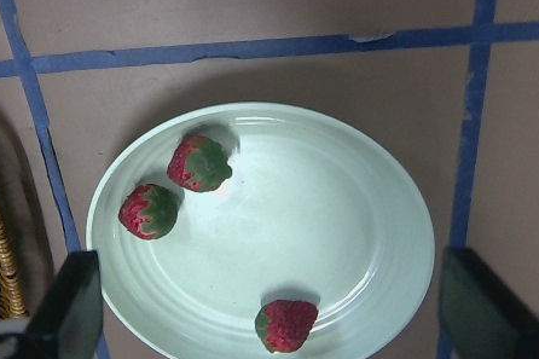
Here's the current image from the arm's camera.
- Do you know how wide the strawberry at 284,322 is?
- ~3.5 cm
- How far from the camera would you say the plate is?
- ~32.6 cm
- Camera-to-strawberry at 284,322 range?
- ~34.3 cm
